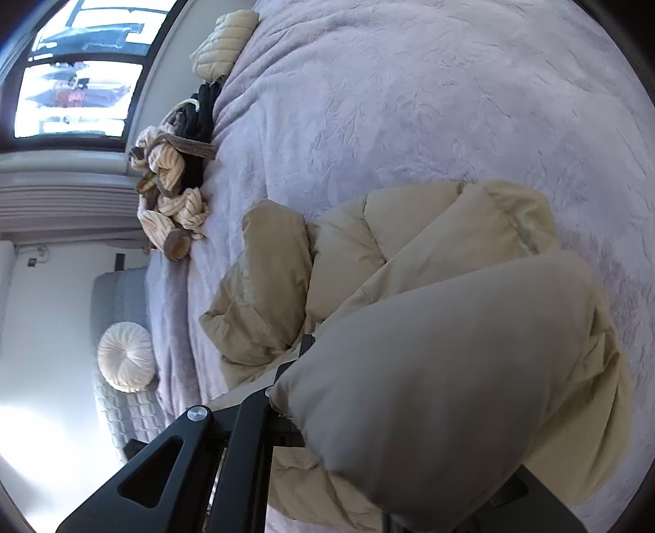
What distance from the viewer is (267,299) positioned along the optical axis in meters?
0.226

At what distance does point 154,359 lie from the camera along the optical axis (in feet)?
3.369

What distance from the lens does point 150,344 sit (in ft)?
3.415

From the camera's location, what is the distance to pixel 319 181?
0.825ft

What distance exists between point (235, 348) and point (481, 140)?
0.328 metres

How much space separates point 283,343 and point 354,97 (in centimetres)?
26.9

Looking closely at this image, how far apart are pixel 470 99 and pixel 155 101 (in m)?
1.639

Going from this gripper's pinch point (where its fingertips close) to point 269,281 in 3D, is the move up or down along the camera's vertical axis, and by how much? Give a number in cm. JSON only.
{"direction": "up", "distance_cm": 3.5}

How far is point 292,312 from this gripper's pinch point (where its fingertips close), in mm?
102

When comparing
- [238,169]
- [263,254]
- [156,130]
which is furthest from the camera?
[156,130]

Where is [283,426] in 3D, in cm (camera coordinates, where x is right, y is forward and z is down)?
(-1.1, 6.9, 4.6)

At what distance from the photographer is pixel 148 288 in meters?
1.248

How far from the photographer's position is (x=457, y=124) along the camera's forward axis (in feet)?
0.459

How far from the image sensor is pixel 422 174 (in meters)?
0.167

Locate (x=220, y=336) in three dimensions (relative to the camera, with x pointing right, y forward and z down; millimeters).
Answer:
(-129, 303, 73)

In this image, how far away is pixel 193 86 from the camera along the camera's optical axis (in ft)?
3.252

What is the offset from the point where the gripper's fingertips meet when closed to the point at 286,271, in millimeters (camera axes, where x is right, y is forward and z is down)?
(-30, 86, -43)

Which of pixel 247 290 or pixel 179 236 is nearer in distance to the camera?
pixel 247 290

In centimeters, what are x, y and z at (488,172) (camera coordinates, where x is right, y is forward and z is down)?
(11.1, 12.8, -7.0)

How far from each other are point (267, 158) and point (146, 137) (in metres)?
0.579

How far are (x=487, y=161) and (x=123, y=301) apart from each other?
1.683m

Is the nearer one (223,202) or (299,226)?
(299,226)

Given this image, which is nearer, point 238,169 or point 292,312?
point 292,312

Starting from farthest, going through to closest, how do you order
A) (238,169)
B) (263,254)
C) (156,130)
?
(156,130), (238,169), (263,254)

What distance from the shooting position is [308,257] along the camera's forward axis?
0.215m

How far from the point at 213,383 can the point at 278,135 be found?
1.893 feet

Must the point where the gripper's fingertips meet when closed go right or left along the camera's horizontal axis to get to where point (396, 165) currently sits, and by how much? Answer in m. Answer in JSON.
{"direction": "right", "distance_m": 0.060}
